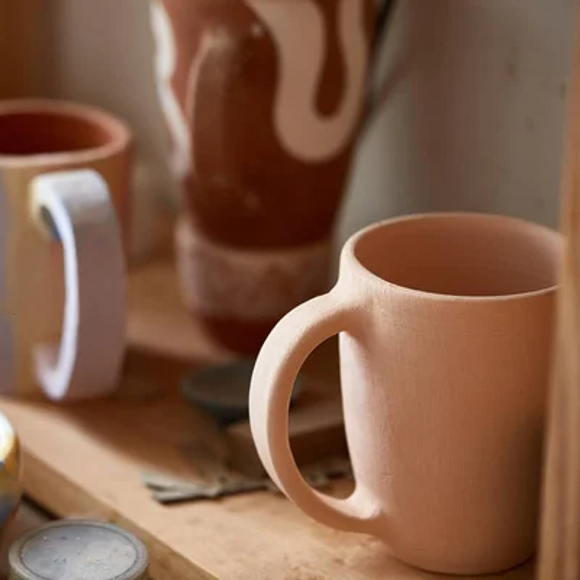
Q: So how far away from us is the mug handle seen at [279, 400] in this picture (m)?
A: The camera is separated from the mug handle seen at [279, 400] by 0.671 metres.
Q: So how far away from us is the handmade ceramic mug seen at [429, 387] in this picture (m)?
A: The camera is separated from the handmade ceramic mug seen at [429, 387] by 0.667 metres.
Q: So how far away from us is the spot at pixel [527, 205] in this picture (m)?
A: The camera is separated from the spot at pixel [527, 205] by 0.834 metres.
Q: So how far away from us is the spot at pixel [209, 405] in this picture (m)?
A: The camera is separated from the spot at pixel [209, 405] by 0.801 metres.
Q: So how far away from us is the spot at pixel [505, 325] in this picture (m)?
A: The camera is separated from the spot at pixel [505, 325] by 0.658 metres.
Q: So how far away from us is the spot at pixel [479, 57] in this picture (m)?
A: The camera is separated from the spot at pixel [479, 57] by 0.840 metres.
